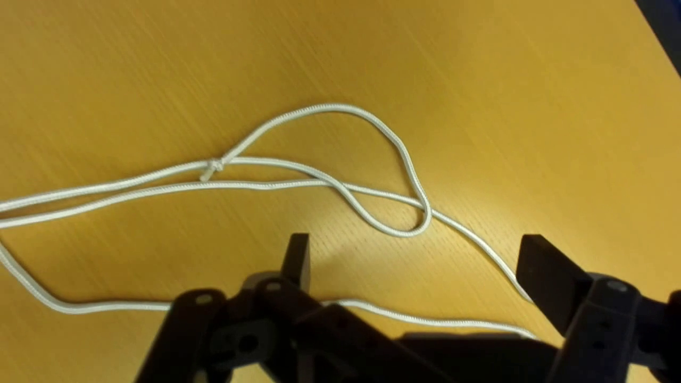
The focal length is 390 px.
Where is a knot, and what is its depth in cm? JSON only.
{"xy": [216, 166], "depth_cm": 30.3}
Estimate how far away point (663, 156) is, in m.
0.394
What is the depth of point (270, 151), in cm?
32.3
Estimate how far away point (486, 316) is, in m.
0.340
